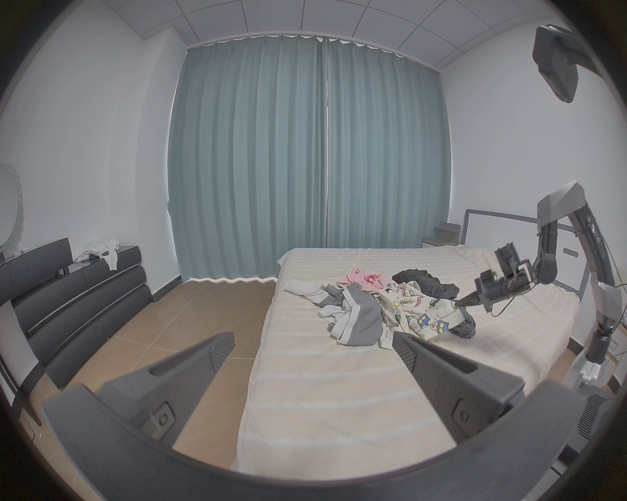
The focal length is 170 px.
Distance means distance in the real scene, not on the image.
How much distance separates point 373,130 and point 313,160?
758 mm

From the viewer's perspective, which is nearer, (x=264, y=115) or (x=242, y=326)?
(x=242, y=326)

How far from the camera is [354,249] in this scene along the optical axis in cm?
147.1

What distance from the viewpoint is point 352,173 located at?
5.292 ft

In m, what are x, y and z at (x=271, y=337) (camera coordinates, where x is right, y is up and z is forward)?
(-0.126, -0.266, 0.475)

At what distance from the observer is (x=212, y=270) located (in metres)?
1.770

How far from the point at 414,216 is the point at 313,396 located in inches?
81.94

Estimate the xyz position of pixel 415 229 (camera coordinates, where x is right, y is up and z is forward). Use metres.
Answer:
(1.256, 0.255, 1.865)

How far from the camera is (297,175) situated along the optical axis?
5.137 feet

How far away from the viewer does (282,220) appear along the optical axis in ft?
5.520

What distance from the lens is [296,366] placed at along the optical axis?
369 millimetres

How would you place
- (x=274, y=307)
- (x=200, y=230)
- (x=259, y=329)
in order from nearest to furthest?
(x=274, y=307) → (x=259, y=329) → (x=200, y=230)

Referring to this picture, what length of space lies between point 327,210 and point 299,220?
293 millimetres

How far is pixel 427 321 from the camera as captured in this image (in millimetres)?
431

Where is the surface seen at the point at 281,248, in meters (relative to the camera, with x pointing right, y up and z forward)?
(-0.335, 0.024, 1.764)

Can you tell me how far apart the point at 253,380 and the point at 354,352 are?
10.75 inches

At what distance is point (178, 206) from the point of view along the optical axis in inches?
58.16

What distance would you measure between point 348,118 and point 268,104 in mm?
825

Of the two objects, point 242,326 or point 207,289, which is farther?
point 207,289

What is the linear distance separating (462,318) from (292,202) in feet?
5.174

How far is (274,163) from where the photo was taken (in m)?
1.520

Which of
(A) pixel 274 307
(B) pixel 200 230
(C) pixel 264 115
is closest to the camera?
(A) pixel 274 307

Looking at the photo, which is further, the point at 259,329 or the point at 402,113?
the point at 402,113
